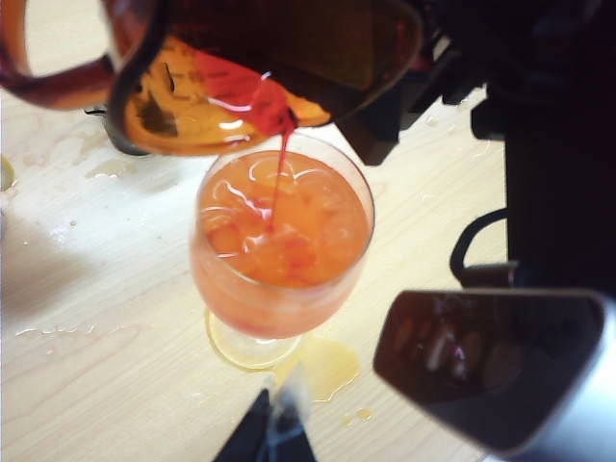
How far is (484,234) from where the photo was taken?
0.401 meters

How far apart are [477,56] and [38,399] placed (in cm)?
33.2

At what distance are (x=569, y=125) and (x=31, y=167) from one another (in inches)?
15.27

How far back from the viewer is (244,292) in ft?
0.537

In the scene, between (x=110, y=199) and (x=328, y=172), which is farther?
(x=110, y=199)

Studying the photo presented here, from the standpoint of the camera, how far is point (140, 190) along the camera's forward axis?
1.190 ft

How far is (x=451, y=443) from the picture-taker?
0.327 meters

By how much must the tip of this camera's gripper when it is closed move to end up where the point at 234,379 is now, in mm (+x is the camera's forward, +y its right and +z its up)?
(223, -50, -69)

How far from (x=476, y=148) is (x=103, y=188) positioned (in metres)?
0.347

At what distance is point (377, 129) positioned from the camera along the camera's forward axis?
0.400ft

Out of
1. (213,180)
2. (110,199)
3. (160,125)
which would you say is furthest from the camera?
(110,199)

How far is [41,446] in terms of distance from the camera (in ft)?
0.930

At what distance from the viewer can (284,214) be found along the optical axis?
0.170m

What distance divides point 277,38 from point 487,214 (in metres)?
0.351

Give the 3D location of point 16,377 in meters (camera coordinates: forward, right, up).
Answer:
(0.296, -0.203, -0.099)

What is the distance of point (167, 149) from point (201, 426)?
26.4 cm

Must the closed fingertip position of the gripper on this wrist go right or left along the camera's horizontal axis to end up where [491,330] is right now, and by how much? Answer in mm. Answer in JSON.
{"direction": "right", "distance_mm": 37}

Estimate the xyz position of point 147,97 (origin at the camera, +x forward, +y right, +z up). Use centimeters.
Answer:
(8.9, -3.4, 2.7)

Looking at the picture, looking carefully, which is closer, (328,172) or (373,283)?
(328,172)

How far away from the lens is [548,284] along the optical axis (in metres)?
0.072

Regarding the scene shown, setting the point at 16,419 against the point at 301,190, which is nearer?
the point at 301,190

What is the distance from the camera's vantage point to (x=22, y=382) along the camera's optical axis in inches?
11.64

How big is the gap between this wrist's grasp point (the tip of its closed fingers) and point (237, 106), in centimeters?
6.9

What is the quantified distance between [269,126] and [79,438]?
0.924 ft

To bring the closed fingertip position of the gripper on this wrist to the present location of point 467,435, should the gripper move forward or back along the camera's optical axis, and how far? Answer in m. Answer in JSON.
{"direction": "back", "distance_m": 0.031}

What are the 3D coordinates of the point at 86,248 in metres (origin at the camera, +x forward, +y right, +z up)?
(0.337, -0.176, -0.013)

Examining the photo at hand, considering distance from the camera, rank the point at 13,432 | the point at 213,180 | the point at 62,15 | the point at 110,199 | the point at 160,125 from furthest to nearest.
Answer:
1. the point at 62,15
2. the point at 110,199
3. the point at 13,432
4. the point at 213,180
5. the point at 160,125
